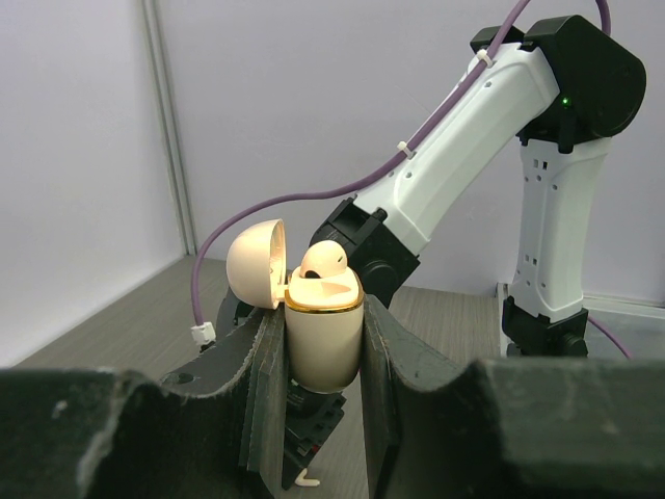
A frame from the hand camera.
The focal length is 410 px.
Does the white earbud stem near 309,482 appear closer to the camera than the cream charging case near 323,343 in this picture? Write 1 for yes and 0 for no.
0
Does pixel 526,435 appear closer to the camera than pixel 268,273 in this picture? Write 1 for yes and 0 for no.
1
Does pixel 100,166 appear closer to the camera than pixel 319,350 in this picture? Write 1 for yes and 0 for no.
0
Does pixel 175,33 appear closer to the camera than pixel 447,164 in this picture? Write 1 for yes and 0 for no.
0
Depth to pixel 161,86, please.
86.0 centimeters
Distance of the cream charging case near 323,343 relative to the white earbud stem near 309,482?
38.6 centimeters
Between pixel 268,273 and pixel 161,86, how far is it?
90.5 centimeters
